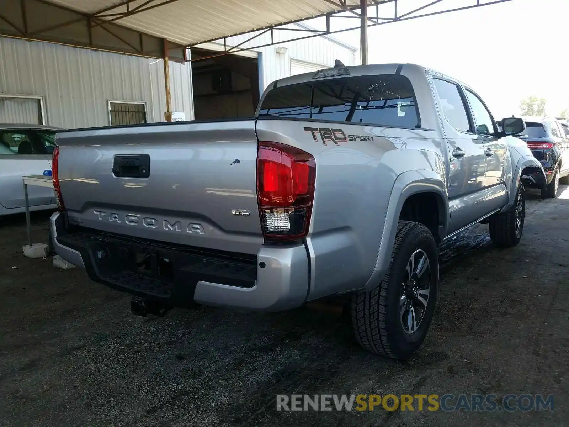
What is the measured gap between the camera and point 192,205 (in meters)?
2.27

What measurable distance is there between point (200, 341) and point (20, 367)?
1137 mm

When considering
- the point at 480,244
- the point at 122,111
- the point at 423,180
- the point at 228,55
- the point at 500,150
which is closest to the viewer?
the point at 423,180

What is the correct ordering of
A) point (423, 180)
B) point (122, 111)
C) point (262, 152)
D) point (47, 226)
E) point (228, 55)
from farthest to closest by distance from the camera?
point (228, 55)
point (122, 111)
point (47, 226)
point (423, 180)
point (262, 152)

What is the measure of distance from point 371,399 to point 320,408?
0.95ft

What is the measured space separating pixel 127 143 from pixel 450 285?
316 cm

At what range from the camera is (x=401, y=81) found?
3.48 meters

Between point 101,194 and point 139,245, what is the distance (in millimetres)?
421

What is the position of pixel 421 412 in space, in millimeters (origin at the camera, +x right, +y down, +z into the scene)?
(710, 1031, 2316)

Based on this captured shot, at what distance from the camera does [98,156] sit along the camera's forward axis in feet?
8.86

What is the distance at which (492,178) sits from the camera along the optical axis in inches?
175

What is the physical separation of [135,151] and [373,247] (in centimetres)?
142

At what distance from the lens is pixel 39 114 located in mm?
10789

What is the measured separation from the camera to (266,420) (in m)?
2.26

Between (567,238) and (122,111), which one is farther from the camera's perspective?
(122,111)

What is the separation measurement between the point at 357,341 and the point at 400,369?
1.04 feet

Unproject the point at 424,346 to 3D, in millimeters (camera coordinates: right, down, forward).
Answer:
(950, 900, 3031)

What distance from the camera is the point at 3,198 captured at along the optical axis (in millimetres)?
6727

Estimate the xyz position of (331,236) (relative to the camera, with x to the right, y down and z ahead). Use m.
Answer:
(0.23, 0.11, 2.15)

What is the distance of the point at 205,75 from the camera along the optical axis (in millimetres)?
23812

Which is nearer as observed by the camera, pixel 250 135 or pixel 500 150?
pixel 250 135

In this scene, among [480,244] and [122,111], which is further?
[122,111]

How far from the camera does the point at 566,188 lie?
1109cm
